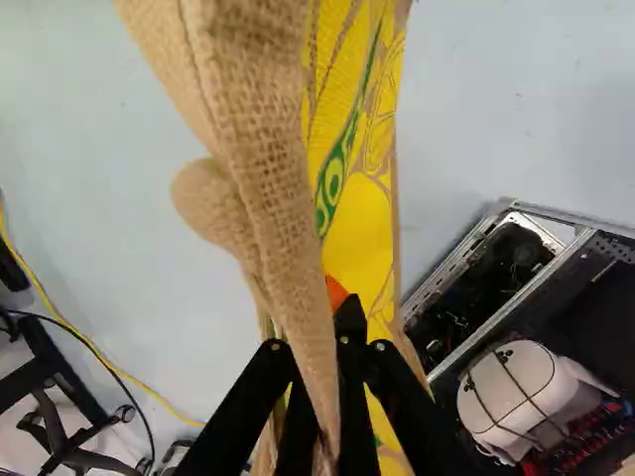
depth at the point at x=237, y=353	87.0 cm
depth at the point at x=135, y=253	77.9 cm
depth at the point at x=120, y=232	75.9 cm
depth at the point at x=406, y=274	72.5 cm
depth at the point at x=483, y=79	55.3 cm
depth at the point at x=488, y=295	58.1 cm
